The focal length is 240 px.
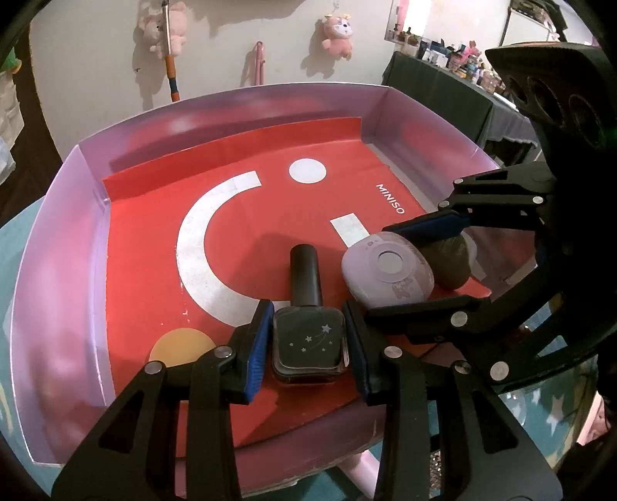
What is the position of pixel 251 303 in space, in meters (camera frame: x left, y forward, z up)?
(0.031, 0.131, -0.033)

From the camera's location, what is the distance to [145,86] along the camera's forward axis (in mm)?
664

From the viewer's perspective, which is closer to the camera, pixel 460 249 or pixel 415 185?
pixel 460 249

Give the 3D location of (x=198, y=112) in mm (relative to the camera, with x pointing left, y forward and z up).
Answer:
(88, 158, 109)

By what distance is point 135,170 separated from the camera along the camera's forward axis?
153 mm

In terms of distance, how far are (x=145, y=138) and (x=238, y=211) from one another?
4.15 inches

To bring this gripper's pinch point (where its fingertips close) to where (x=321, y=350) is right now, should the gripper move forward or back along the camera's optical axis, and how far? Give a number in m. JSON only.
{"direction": "back", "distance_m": 0.034}

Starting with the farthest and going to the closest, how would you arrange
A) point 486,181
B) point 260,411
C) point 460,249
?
point 460,249 → point 486,181 → point 260,411

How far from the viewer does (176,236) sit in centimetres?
15.1

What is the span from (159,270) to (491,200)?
20.9 cm

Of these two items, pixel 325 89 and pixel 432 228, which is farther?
pixel 325 89

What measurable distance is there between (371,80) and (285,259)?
4.653 ft

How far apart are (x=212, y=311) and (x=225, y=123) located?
0.496ft

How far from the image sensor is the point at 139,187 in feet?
0.536

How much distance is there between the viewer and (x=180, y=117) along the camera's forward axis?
15.3 cm

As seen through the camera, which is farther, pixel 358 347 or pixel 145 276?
pixel 145 276

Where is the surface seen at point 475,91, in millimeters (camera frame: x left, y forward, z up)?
(-731, 665, 668)

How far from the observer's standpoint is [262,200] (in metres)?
0.178

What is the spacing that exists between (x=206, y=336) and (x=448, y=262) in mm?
149

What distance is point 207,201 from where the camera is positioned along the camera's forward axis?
17.2cm

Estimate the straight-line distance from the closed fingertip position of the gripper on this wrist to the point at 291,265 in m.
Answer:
0.026

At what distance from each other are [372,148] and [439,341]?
220 mm

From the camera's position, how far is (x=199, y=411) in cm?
4.9

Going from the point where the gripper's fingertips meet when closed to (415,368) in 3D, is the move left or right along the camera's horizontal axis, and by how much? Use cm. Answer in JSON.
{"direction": "right", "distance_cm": 3.6}

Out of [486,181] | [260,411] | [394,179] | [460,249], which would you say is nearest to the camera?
[260,411]

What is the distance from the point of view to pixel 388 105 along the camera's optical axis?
0.718 ft

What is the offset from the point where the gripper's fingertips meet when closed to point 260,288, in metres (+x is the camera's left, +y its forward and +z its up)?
(0.027, 0.007, 0.010)
